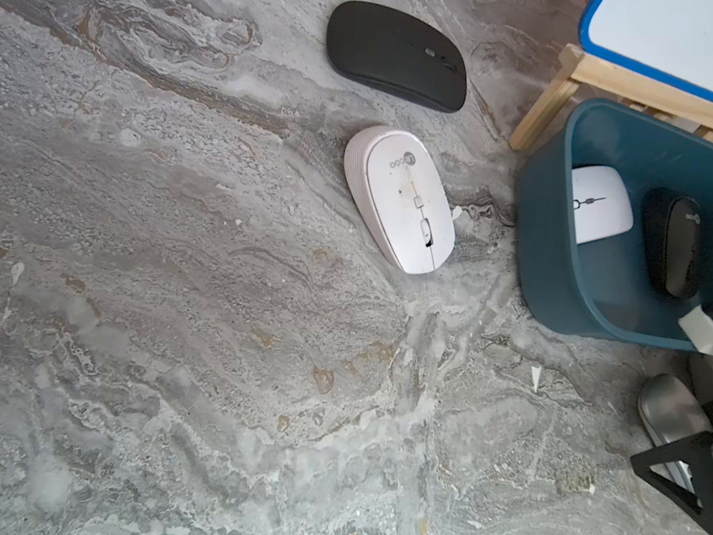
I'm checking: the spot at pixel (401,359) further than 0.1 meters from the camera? yes
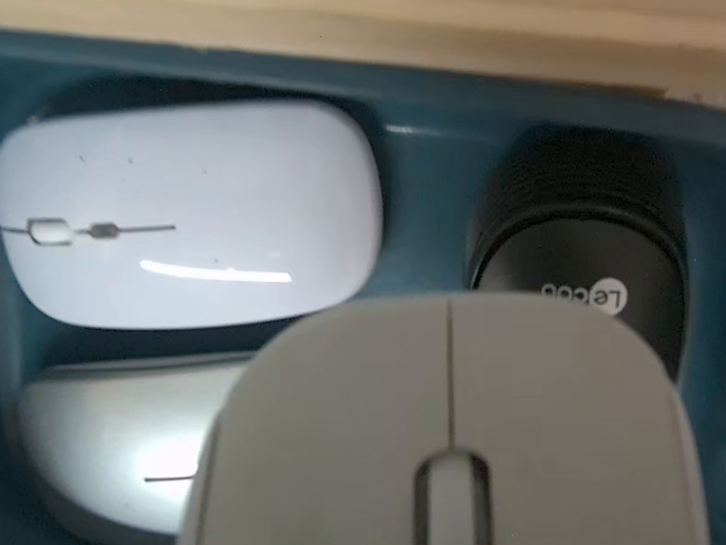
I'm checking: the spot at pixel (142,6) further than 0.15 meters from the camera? no
